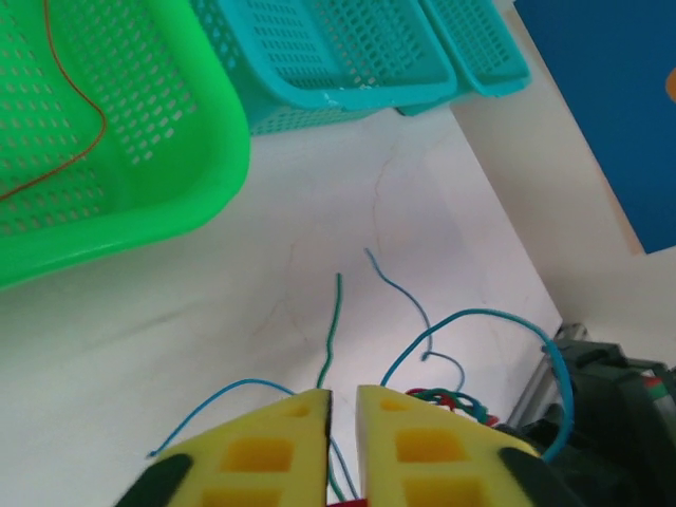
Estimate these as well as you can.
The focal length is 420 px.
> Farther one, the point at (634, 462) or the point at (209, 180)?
The point at (209, 180)
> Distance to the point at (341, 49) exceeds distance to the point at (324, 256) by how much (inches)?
3.8 inches
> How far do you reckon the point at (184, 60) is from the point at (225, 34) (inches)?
1.3 inches
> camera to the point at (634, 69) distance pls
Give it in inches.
21.3 inches
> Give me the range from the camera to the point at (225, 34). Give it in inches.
9.2 inches
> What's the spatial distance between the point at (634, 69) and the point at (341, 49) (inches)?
15.6 inches
